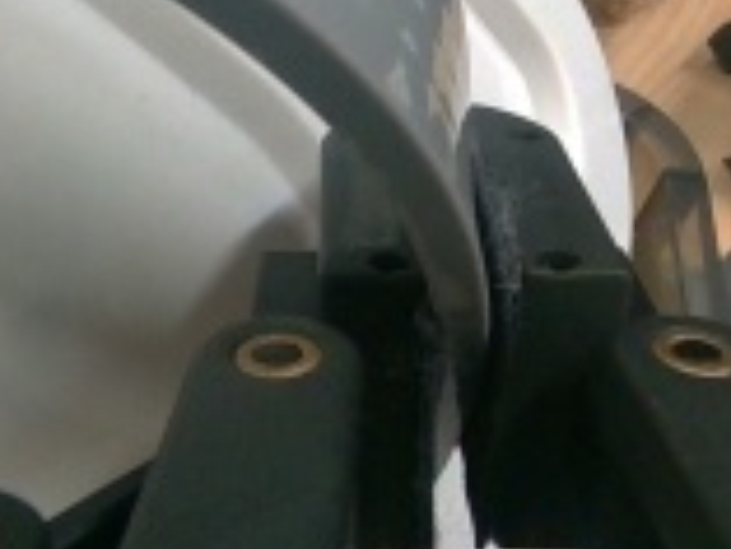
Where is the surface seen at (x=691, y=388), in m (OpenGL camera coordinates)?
(0.023, -0.008, -0.072)

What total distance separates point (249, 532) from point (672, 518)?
0.03m

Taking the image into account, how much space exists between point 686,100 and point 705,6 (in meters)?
0.07

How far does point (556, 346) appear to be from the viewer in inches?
3.18

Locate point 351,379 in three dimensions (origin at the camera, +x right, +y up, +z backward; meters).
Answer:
(-0.001, -0.007, -0.073)

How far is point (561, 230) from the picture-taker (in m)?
0.09

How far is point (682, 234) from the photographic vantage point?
24.2 centimetres

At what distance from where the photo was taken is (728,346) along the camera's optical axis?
0.08 metres

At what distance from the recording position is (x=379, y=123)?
0.07m

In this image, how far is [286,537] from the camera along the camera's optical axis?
5.9 cm

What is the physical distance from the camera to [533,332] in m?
0.08

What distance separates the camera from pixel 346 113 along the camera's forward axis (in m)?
0.07

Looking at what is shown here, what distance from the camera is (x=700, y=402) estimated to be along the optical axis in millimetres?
71

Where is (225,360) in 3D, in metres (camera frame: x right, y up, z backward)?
(-0.010, -0.006, -0.074)
